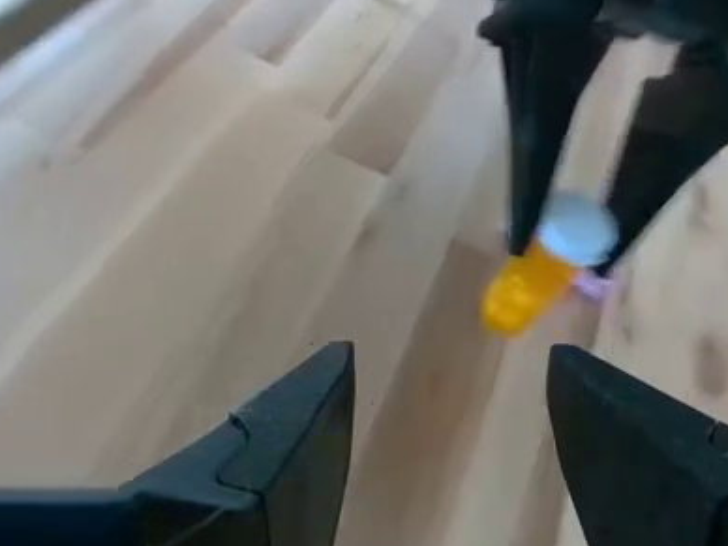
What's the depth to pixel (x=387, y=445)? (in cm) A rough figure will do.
25
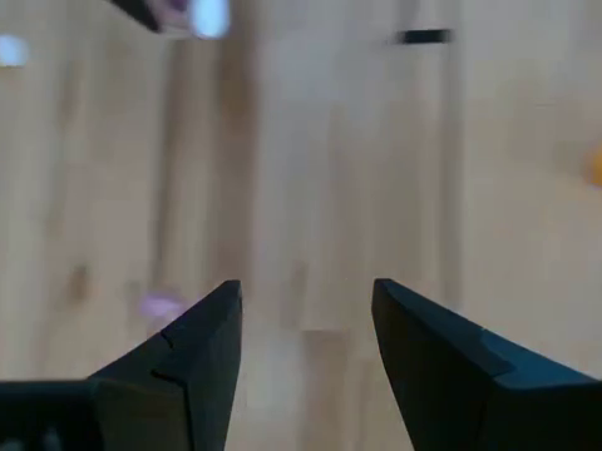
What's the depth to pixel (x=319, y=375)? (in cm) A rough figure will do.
32
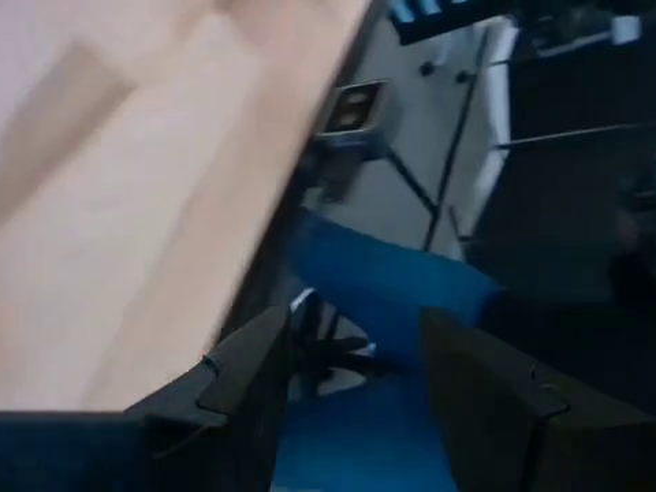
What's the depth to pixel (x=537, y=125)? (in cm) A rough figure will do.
253
